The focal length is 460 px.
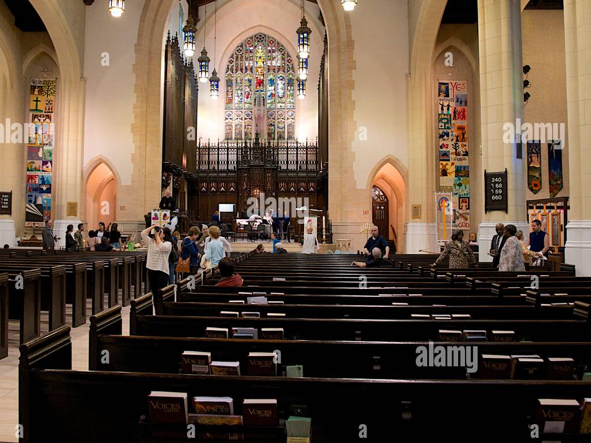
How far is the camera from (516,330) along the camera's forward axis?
106 inches

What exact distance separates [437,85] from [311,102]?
9676mm

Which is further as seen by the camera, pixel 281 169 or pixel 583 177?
pixel 281 169

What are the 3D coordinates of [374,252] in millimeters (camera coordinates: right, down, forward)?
(1150, 449, 6680)

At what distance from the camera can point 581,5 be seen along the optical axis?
6.25 m

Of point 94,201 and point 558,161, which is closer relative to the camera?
point 558,161

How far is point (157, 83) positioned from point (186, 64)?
5.37 m

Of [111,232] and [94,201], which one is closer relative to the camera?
[111,232]

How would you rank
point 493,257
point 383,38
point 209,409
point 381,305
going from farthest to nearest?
point 383,38 > point 493,257 > point 381,305 > point 209,409

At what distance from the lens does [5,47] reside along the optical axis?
1453 cm

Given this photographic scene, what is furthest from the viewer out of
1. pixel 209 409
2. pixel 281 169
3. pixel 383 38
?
pixel 281 169

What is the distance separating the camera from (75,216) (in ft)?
48.0

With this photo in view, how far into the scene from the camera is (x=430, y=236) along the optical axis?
14577mm

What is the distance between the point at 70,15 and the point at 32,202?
6.16 meters

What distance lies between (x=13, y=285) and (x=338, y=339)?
3.93 metres

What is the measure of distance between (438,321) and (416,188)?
491 inches

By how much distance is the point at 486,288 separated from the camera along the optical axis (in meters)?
4.44

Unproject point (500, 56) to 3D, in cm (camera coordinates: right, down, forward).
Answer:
(377, -303, 867)

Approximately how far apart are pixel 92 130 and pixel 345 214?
8.99 m

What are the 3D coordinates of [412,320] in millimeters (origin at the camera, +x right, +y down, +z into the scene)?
(707, 599, 2773)

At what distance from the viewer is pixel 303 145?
961 inches

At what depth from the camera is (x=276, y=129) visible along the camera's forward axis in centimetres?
2503

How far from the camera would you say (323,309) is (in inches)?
129
